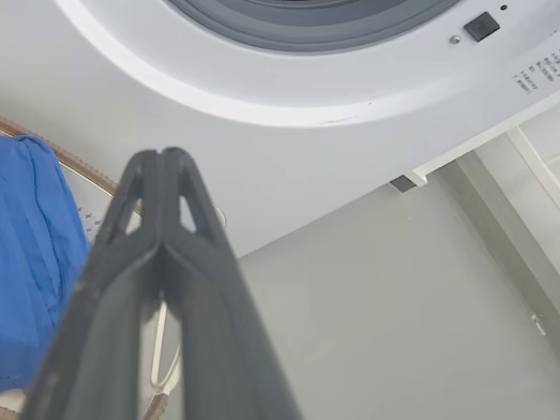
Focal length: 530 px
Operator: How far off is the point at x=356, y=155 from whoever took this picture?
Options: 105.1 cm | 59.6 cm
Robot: 59.6 cm
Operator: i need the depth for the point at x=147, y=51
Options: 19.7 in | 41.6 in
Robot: 19.7 in
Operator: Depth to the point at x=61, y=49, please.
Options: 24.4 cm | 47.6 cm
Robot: 47.6 cm
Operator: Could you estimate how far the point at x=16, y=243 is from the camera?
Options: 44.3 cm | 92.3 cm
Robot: 44.3 cm
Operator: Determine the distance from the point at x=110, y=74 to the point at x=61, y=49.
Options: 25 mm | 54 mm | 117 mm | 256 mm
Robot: 54 mm
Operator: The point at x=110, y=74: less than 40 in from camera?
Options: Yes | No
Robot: Yes
